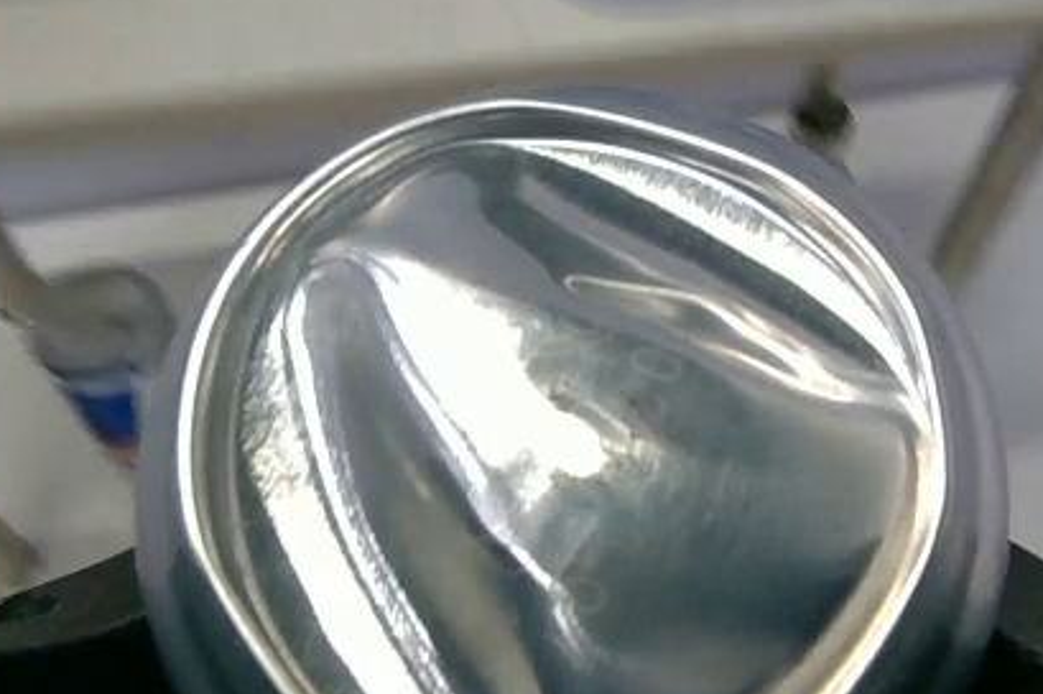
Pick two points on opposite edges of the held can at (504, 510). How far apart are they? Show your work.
Real size: about 6.9 cm
Endpoints: (141, 510), (1006, 510)
Size in the image = 1006 - 141 = 865 px
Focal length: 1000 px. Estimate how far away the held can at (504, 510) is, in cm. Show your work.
Depth = focal length * real size / size in the image = 1000 * 6.9 / 865 = 8.0 cm
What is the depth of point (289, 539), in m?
0.078
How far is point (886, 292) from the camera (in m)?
0.088
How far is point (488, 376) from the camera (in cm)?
8.2
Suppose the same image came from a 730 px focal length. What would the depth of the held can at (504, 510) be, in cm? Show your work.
Depth = focal length * real size / size in the image = 730 * 6.9 / 865 = 5.8 cm
